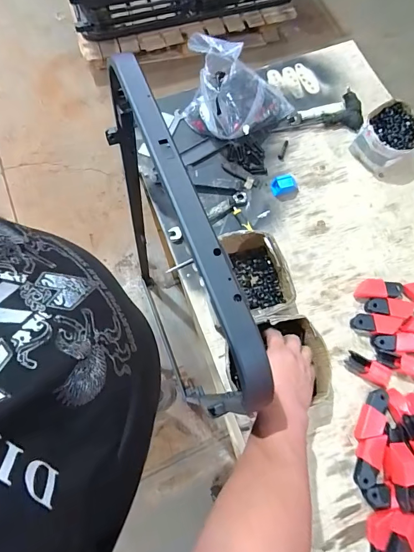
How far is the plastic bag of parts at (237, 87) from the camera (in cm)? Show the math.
Endpoints: (183, 111), (295, 111)
Physical span ≈ 23.7 cm
Span in the image = 295 - 183 = 112 px
Focal length ≈ 350 px
Depth = focal length * physical span / span in the image = 350 * 23.7 / 112 = 74.1 cm
